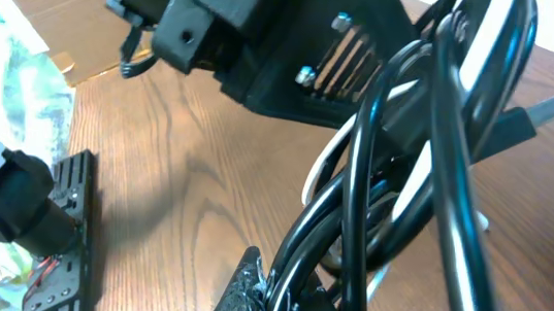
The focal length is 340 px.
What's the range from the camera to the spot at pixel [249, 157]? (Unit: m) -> roughly 0.508 m
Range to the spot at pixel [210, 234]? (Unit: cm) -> roughly 42.5 cm
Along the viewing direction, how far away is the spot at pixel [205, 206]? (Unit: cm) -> roughly 46.0 cm
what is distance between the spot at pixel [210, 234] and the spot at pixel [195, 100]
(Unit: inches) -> roughly 12.7 in
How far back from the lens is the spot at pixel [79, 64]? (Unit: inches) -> roughly 33.0 in
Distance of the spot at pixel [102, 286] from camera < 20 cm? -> no
